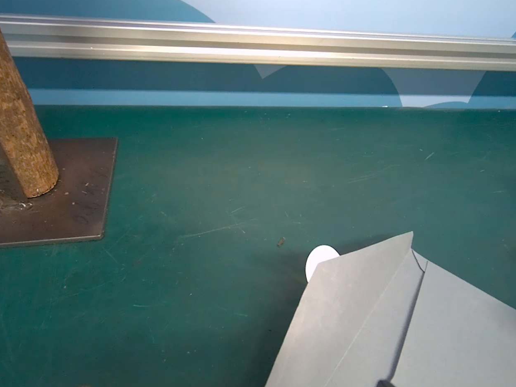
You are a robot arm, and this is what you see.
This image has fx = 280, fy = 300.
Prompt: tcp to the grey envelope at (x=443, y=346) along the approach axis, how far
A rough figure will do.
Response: Roughly 7 cm

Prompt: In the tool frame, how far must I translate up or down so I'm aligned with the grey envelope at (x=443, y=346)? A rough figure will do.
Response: Down: 6 cm

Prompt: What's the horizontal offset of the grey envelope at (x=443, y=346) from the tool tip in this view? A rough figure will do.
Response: Right: 14 cm

